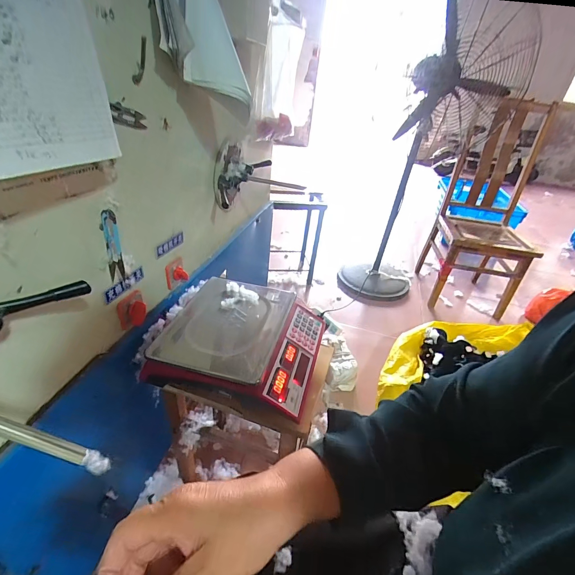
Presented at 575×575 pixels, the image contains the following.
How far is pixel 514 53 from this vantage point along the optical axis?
1.230 metres

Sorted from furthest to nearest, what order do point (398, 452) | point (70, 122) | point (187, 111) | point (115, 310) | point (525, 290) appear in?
point (525, 290)
point (187, 111)
point (115, 310)
point (70, 122)
point (398, 452)

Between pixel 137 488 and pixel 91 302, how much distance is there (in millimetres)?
551

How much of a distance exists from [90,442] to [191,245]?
49.5cm

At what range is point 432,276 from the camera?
6.749ft

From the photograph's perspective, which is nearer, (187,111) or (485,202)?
(187,111)

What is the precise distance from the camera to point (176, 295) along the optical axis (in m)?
0.732

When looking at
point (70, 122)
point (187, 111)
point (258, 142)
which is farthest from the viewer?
point (258, 142)

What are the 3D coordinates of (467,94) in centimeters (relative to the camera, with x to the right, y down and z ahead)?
(72.1, -77.3, 128.3)

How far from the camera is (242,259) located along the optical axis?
1830 millimetres

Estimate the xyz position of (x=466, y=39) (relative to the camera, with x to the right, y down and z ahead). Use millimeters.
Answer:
(678, -942, 1214)

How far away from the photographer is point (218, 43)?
0.527 m

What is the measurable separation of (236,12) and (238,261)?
1257 millimetres

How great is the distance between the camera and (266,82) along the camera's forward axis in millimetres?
854

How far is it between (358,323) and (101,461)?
1413 millimetres

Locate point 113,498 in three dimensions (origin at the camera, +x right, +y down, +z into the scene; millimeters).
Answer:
(-367, 444, 673)

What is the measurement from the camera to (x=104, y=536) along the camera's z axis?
1.985 ft

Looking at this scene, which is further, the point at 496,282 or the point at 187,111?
the point at 496,282

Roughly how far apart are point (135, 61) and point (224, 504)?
56.9cm

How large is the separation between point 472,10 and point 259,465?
1703 mm

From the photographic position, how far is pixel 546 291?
5.467 ft

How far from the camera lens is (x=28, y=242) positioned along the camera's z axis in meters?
0.385

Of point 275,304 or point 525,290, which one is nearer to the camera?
point 275,304
